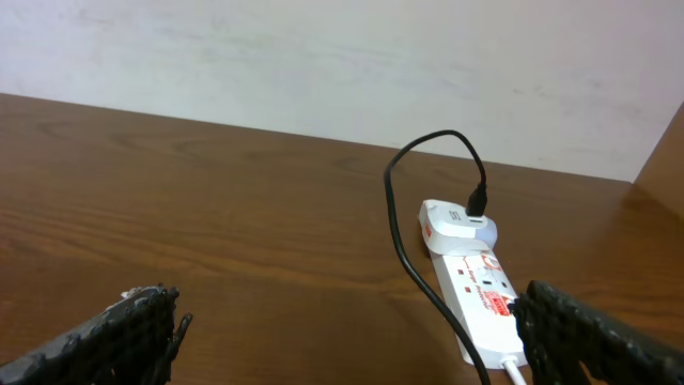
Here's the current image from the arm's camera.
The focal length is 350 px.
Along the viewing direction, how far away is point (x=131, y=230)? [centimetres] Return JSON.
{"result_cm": 34.7}
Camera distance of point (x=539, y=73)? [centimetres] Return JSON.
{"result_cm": 55.0}
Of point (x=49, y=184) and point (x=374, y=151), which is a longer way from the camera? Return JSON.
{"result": "point (x=374, y=151)"}
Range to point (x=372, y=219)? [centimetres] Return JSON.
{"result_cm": 42.1}
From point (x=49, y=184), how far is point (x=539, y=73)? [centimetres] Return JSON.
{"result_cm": 69.5}
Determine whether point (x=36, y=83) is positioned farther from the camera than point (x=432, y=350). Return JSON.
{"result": true}
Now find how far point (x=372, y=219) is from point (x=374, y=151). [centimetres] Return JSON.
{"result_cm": 20.0}
